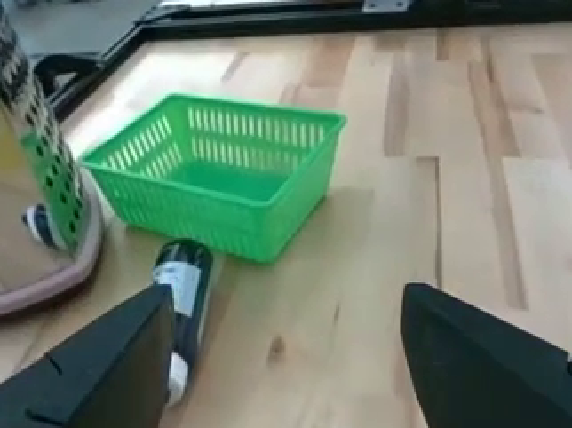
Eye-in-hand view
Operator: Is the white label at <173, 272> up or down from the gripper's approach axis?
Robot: Down.
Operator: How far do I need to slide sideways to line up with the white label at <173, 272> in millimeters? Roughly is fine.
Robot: 47 millimeters left.
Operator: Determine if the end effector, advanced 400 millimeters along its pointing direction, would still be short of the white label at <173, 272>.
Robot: Nope.
